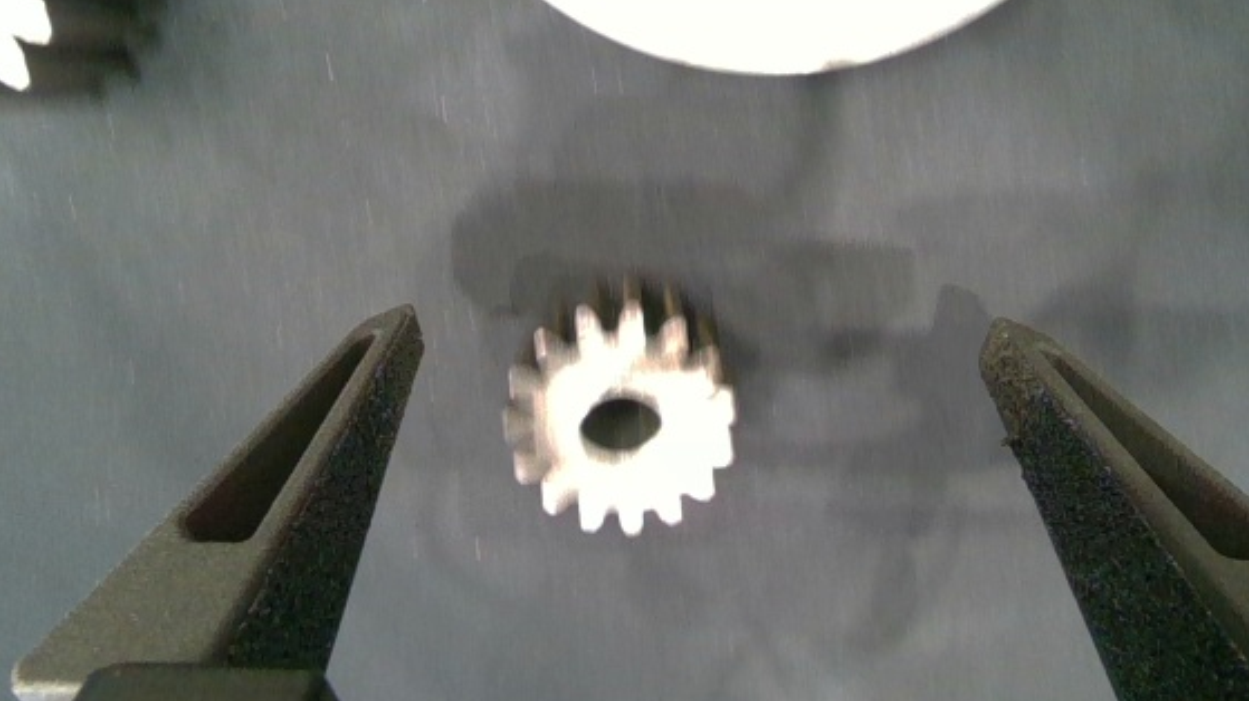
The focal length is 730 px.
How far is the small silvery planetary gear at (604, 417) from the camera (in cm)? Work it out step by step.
True span ≈ 3.9 cm
Endpoints: (514, 448), (719, 380)
Apparent span = √((719 - 514)² + (448 - 380)²) = 216 px
Depth = focal length · true span / apparent span = 730 · 3.9 / 216 = 13.2 cm
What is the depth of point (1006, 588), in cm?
17.6
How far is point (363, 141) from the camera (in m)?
0.13
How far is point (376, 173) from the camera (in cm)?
13.7
